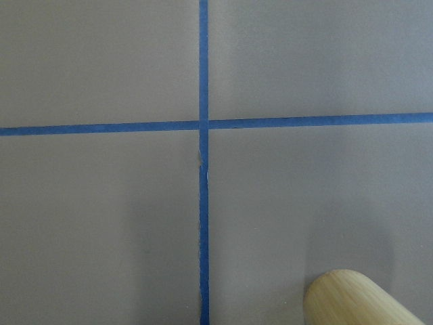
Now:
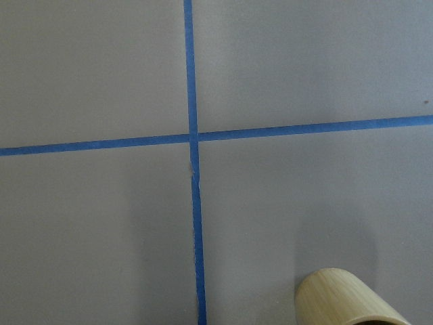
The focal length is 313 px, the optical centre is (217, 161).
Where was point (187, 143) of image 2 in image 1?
[197, 131]
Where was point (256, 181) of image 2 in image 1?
[268, 173]
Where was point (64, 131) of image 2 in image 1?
[66, 112]
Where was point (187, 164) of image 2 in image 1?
[195, 152]
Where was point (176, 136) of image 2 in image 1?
[185, 122]
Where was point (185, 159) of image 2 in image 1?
[194, 147]
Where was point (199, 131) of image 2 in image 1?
[210, 118]
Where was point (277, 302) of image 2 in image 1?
[285, 303]
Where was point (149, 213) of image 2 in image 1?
[153, 203]
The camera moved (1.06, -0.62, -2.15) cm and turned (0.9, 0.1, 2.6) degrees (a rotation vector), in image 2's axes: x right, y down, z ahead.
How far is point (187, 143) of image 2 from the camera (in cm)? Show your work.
Match in image 1: (197, 131)
Lens distortion: small
Corrected for the turn = (197, 131) rotated by (-0.9, -0.1, -2.6) degrees = (195, 137)
Shift in x = 195 - 187 = 8 px, too small to triangulate
Depth by eye ≈ 36.7 cm
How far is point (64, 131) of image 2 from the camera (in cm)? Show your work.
Match in image 1: (66, 112)
Lens distortion: small
Corrected for the turn = (66, 112) rotated by (-0.9, -0.1, -2.6) degrees = (64, 124)
Shift in y = 124 - 131 = -7 px, too small to triangulate
Depth by eye ≈ 38.3 cm
